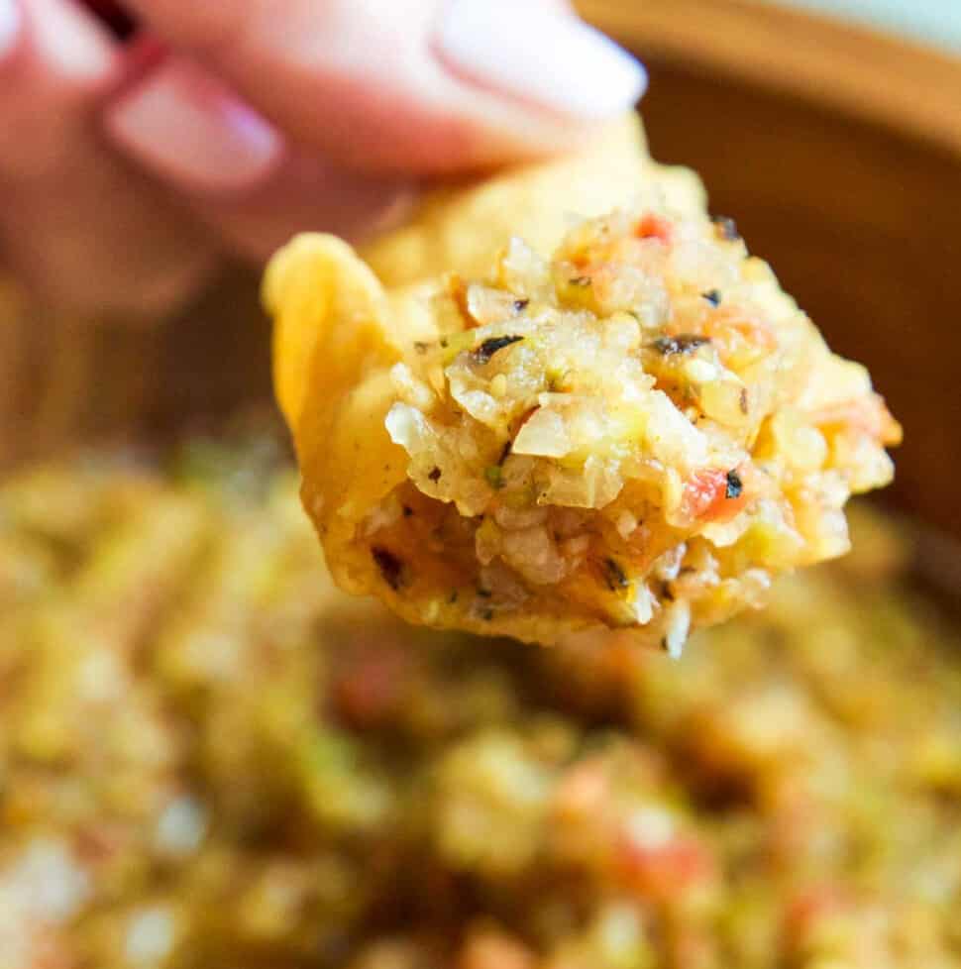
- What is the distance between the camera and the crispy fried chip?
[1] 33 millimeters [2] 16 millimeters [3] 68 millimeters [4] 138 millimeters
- [4] 138 millimeters
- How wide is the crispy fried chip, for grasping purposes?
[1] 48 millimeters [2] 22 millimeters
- [1] 48 millimeters
